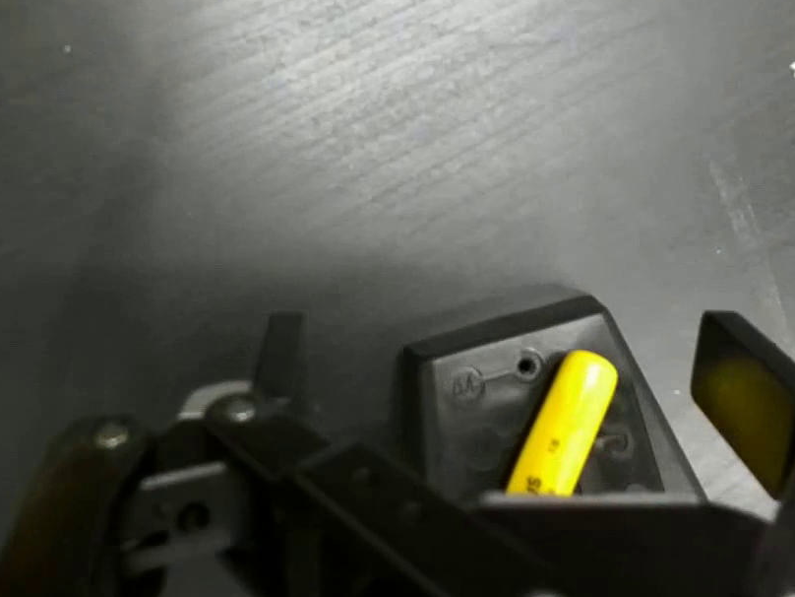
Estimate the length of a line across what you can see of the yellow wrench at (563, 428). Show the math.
Real size ≈ 1.5 cm
Edge pixels: (536, 416), (594, 441)
Size in pixels = √((594 − 536)² + (441 − 416)²) = 63 px
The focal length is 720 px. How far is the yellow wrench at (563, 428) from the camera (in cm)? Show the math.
Distance from the camera = focal length × real size ÷ size in pixels = 720 × 1.5 ÷ 63 = 17.1 cm
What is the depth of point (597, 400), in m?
0.177
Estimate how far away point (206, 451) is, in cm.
11.2
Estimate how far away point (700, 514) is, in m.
0.094
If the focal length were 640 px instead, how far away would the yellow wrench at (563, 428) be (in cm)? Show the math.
Distance from the camera = focal length × real size ÷ size in pixels = 640 × 1.5 ÷ 63 = 15.2 cm
